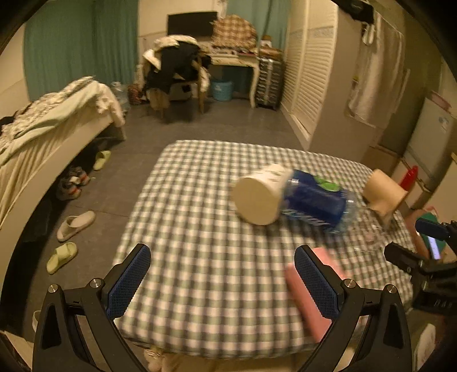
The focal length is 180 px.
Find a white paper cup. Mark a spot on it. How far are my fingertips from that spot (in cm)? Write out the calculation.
Where the fingertips would meet: at (222, 241), depth ≈ 13.1 cm
White paper cup: at (257, 193), depth ≈ 21.4 cm
Ahead = object depth - fingertip depth = 21.4 - 13.1 = 8.3 cm
Right of the fingertips ≈ 4.4 cm
Down from the fingertips ≈ -3.8 cm
Distance = √(ahead² + right² + down²) = √(8.3² + 4.4² + (-3.8)²) = 10.1 cm
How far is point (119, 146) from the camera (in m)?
1.351
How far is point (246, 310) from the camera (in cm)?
16.1
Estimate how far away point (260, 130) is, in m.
1.627
